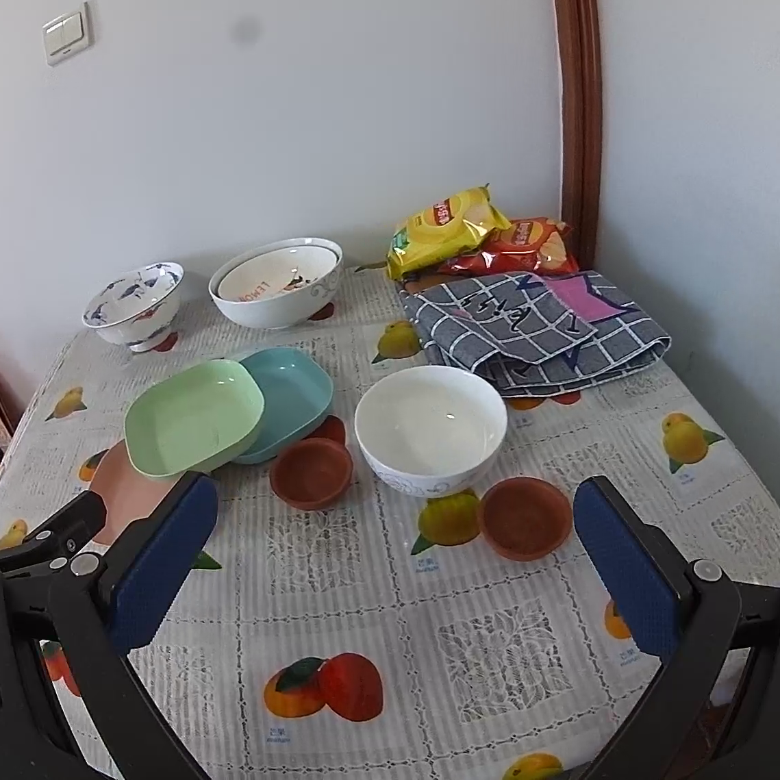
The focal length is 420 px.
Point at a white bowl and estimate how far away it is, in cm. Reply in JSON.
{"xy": [430, 426], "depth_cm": 37.8}
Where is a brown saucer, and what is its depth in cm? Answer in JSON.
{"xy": [312, 472], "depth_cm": 35.8}
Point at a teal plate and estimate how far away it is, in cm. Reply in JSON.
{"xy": [293, 382], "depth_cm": 46.5}
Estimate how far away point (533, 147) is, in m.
0.655
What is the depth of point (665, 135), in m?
0.455
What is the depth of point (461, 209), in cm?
56.5
